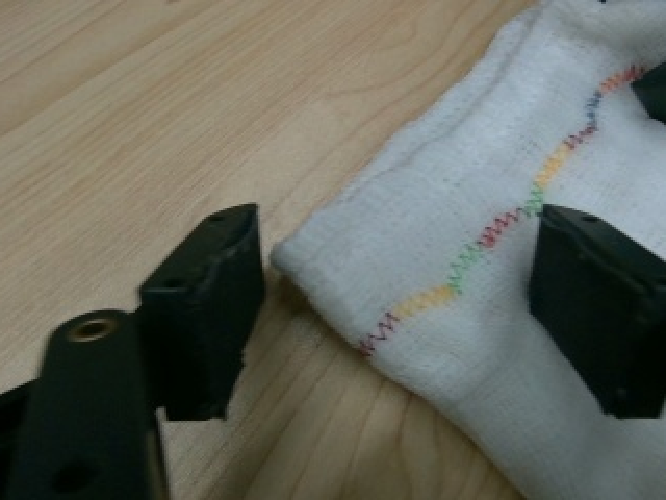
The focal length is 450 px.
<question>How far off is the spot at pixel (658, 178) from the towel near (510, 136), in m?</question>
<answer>roughly 0.036 meters</answer>
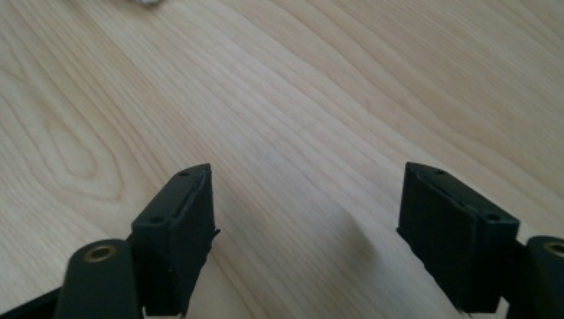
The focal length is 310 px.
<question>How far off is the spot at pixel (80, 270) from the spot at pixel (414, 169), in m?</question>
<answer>roughly 0.083 meters</answer>
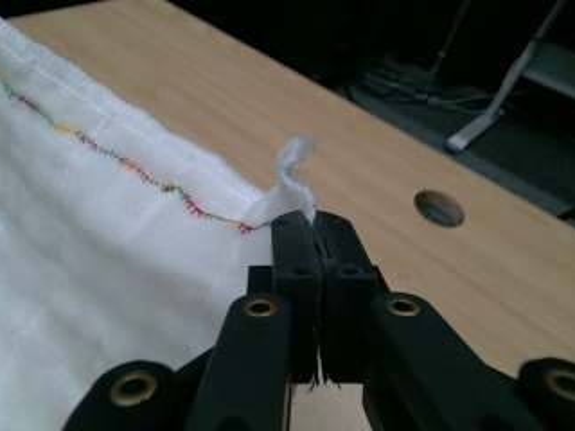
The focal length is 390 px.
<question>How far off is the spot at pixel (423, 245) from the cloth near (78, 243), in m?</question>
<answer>roughly 0.270 meters</answer>
